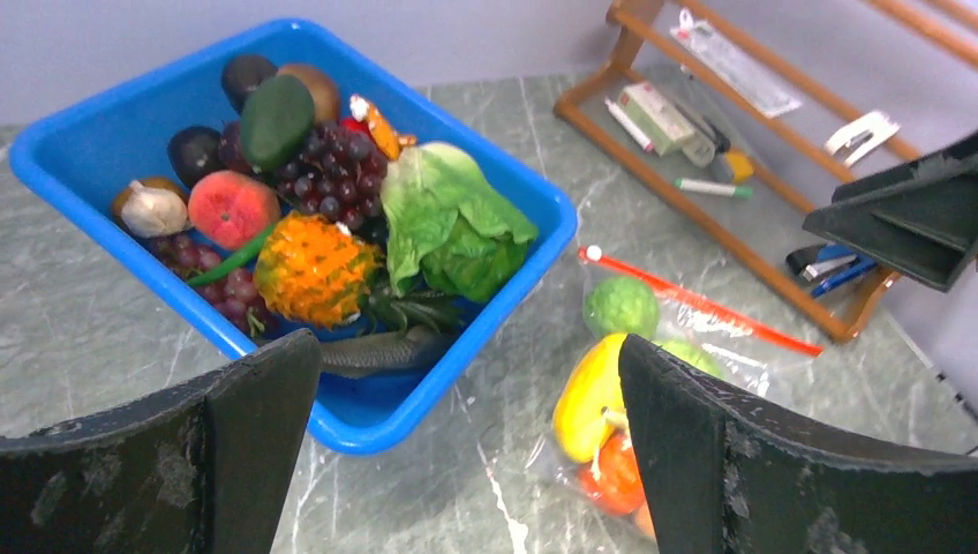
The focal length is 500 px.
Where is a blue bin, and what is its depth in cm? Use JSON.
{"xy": [92, 147], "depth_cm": 42.8}
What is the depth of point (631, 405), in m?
0.13
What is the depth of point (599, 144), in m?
0.70
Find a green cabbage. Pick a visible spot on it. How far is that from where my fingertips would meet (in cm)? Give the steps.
Where the fingertips would meet: at (467, 338), depth ≈ 14.9 cm
Green cabbage: at (463, 236), depth ≈ 41.8 cm
Ahead = object depth - fingertip depth = 41.8 - 14.9 = 26.9 cm
Right of the fingertips ≈ -1.5 cm
Down from the fingertips ≈ -5.4 cm
Distance = √(ahead² + right² + down²) = √(26.9² + (-1.5)² + (-5.4)²) = 27.5 cm
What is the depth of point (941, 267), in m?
0.27
